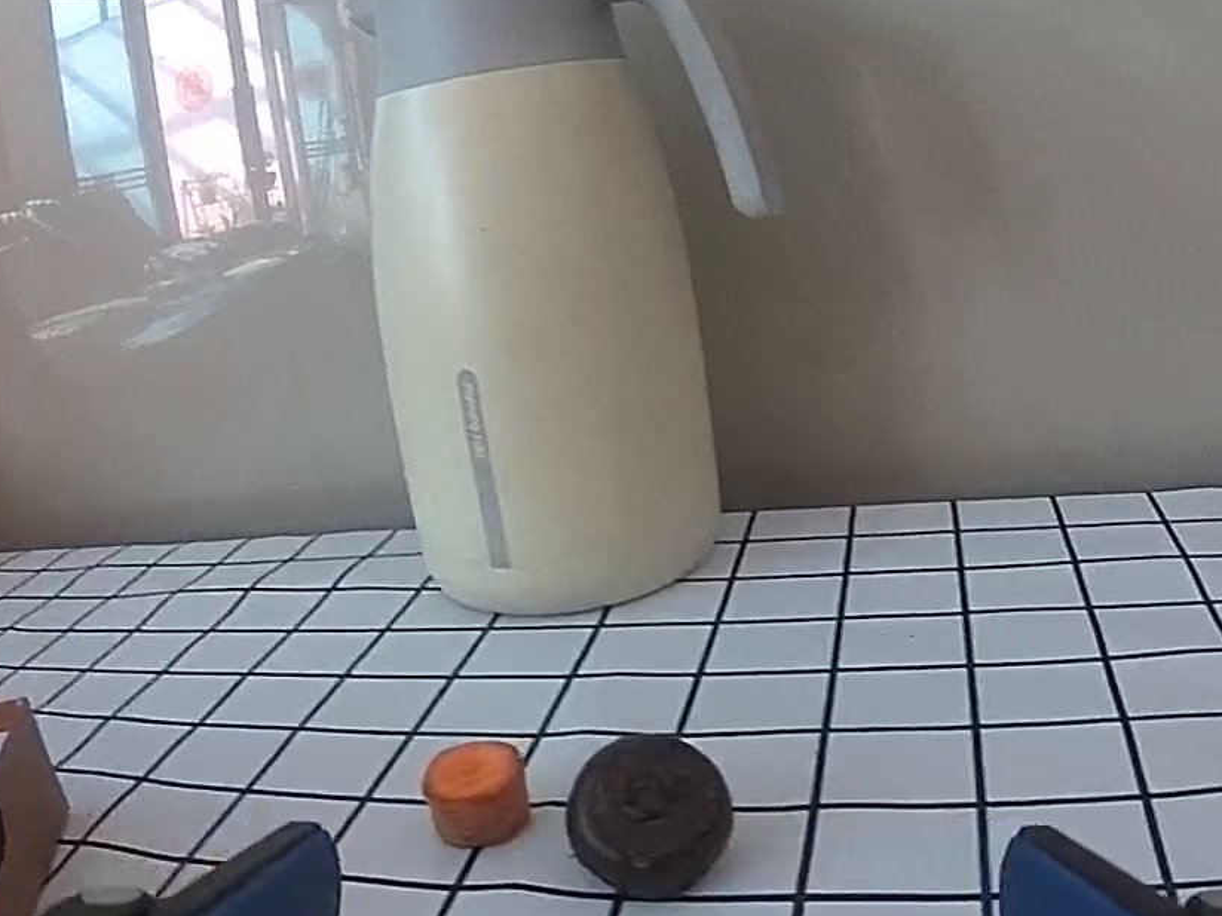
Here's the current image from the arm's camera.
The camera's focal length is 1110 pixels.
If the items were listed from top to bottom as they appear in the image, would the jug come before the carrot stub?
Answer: yes
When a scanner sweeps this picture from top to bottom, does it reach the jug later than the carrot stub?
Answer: no
